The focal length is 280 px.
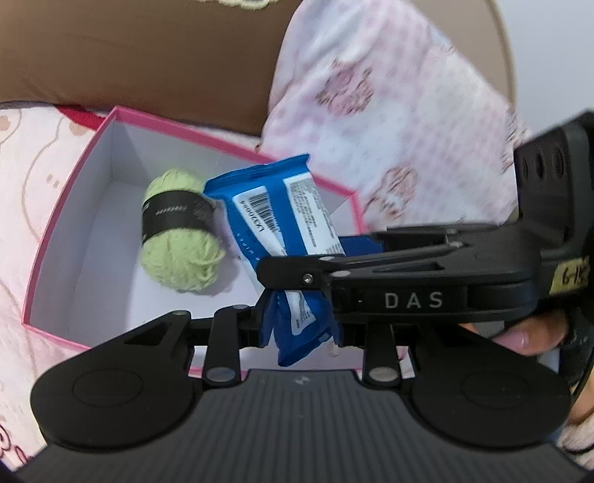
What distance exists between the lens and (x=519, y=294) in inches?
2.51

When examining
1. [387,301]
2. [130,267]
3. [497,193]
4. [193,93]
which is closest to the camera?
[387,301]

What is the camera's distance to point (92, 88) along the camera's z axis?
0.250 m

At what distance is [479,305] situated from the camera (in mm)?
71

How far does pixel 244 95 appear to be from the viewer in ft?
1.112

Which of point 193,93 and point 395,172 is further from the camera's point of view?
point 395,172

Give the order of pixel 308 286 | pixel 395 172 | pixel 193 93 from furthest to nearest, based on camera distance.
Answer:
pixel 395 172 → pixel 193 93 → pixel 308 286

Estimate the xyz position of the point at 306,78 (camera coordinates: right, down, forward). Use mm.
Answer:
(7, -191, 311)

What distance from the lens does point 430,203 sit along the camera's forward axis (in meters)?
0.449

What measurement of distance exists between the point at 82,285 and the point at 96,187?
0.099m

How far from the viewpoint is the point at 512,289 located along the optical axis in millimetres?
65

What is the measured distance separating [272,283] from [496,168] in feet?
1.820

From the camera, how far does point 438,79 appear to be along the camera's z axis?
0.339 metres

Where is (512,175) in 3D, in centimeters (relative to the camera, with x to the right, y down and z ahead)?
(48.5, -12.8, 49.0)

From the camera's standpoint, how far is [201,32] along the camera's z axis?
0.850 ft

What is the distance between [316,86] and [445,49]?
0.777 feet

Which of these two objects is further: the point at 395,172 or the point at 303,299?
the point at 395,172

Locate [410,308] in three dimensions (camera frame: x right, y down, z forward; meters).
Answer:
(0.035, 0.024, 0.082)

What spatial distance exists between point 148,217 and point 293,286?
0.567ft

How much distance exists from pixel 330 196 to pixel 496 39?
50.4 cm

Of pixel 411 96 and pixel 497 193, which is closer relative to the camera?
pixel 411 96

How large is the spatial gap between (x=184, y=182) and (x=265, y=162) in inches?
3.32

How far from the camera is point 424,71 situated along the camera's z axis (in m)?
0.327
